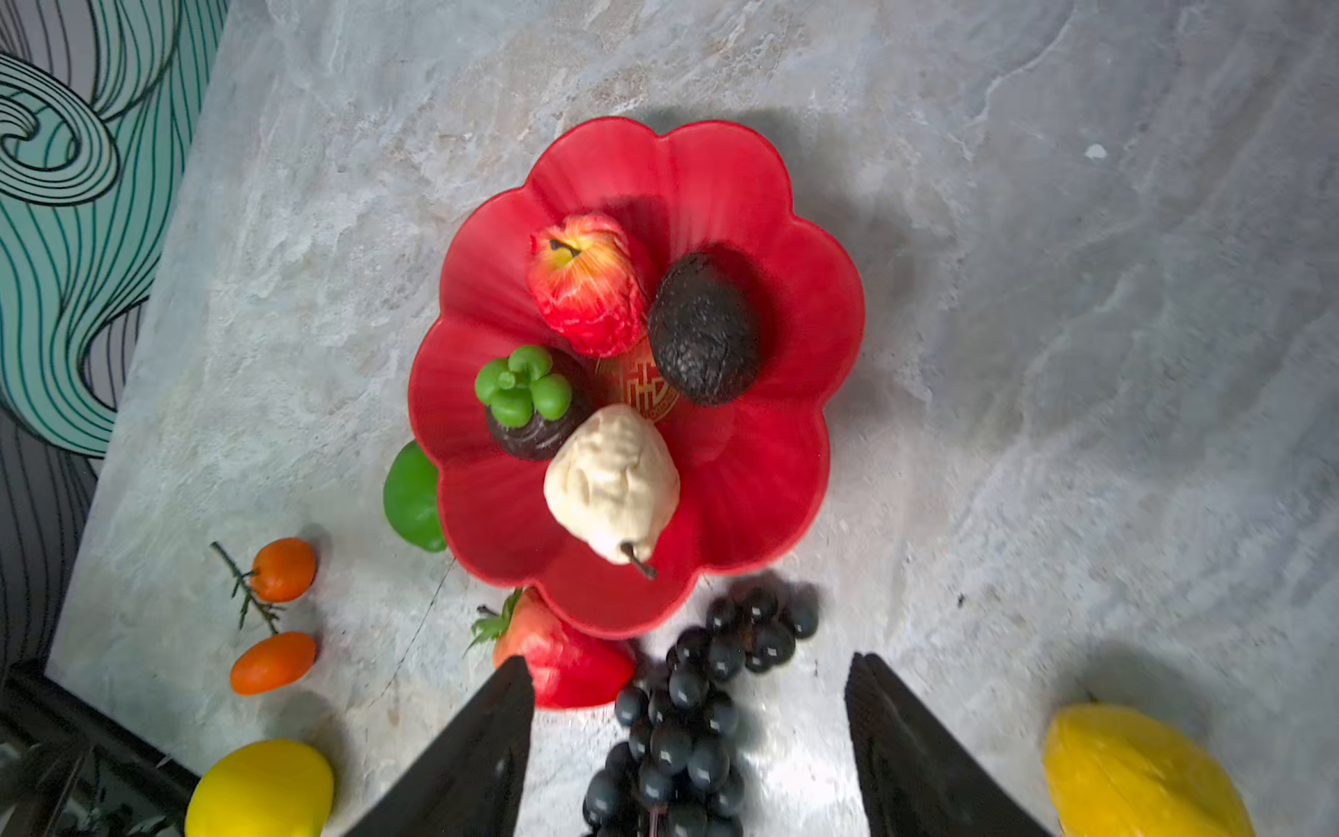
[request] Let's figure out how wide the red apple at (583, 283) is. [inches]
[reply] 2.0
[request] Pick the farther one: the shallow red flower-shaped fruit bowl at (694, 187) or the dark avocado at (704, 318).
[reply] shallow red flower-shaped fruit bowl
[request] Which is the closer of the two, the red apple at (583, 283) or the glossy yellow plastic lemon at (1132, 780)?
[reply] glossy yellow plastic lemon
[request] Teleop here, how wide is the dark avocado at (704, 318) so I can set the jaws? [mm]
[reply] 65
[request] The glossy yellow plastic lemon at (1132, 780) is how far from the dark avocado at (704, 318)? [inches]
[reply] 8.6
